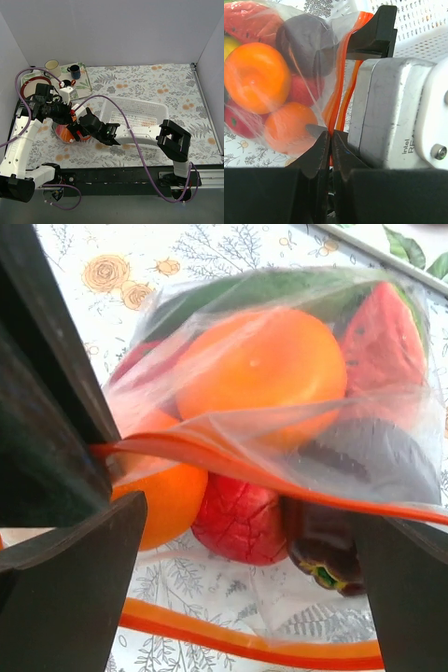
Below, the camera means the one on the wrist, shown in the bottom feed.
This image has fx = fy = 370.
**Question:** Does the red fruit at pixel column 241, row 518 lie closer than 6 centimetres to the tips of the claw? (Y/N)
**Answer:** Y

